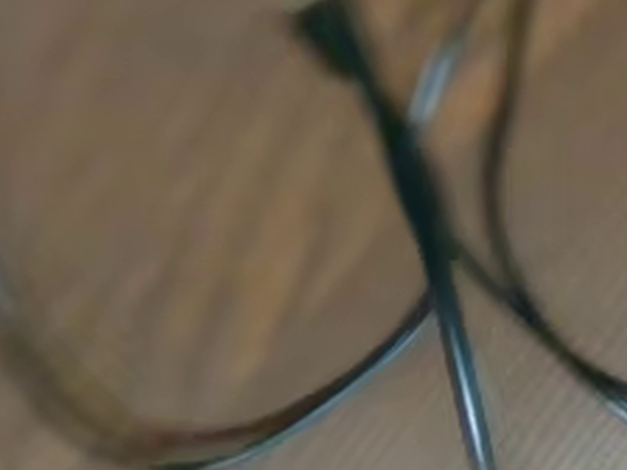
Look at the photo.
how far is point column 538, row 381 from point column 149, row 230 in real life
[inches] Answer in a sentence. In the real scene, point column 149, row 230 and point column 538, row 381 are separated by 5.7 inches, point to point.
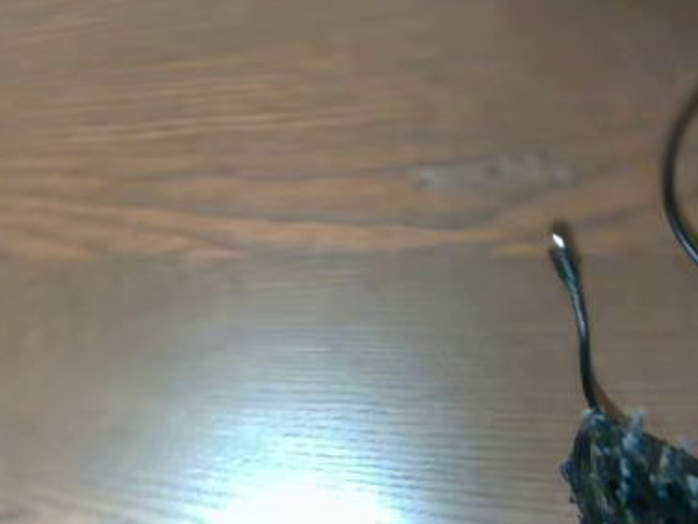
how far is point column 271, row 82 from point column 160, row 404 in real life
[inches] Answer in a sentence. In the real scene, point column 160, row 404 and point column 271, row 82 are separated by 8.6 inches, point to point.
